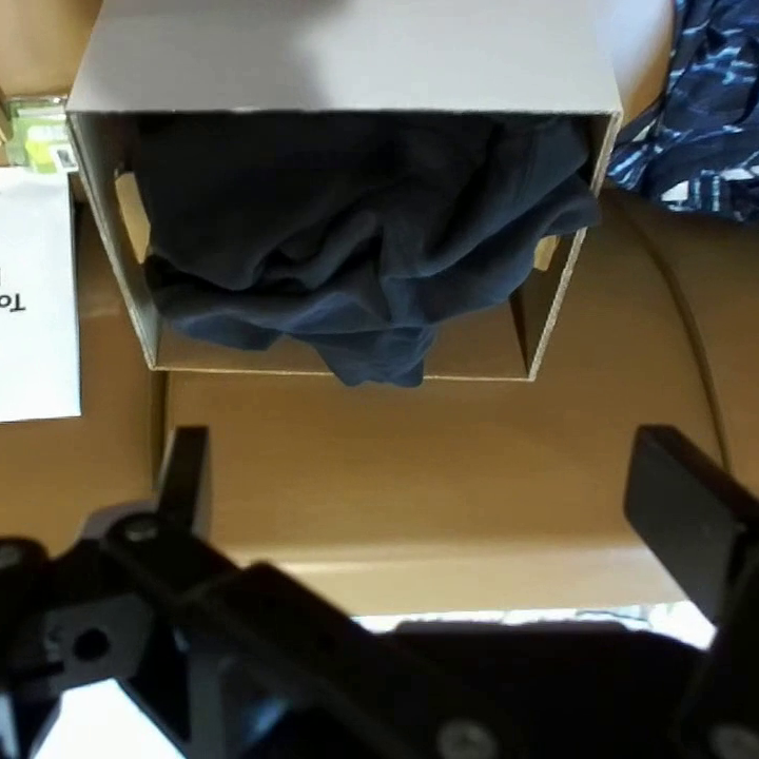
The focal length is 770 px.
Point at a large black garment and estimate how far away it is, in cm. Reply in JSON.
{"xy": [348, 225], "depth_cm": 55.0}
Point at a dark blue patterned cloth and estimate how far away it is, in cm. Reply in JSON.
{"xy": [737, 151], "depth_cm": 87.2}
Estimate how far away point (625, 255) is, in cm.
91.8
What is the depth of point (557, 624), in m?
0.10
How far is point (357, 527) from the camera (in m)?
0.76
